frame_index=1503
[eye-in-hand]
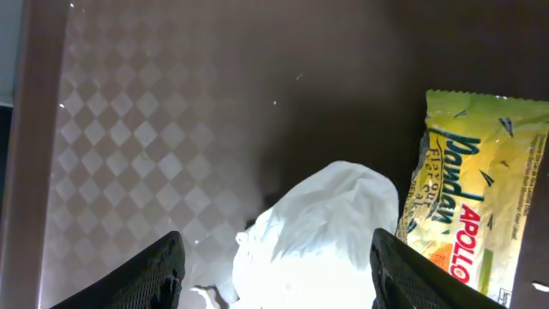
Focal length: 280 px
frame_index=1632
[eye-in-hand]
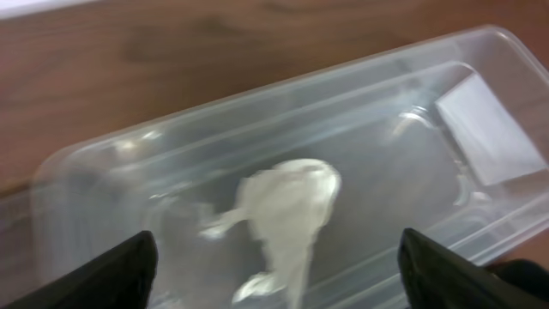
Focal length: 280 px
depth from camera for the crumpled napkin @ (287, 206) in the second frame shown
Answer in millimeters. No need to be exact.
229

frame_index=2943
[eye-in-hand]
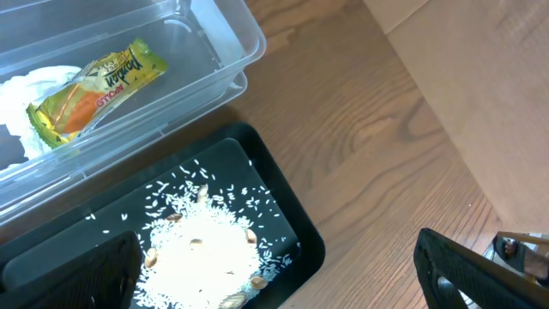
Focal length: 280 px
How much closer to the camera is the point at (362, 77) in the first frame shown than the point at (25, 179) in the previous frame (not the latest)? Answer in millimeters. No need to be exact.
93

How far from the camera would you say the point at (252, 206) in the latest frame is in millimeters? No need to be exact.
325

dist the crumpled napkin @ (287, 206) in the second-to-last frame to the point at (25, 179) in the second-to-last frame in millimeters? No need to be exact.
223

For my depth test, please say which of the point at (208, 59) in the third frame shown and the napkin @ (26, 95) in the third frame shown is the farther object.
point at (208, 59) in the third frame shown

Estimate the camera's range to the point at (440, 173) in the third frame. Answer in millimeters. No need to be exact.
453

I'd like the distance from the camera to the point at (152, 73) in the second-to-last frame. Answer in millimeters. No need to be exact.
282

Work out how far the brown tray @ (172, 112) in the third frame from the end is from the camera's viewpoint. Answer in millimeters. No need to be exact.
160

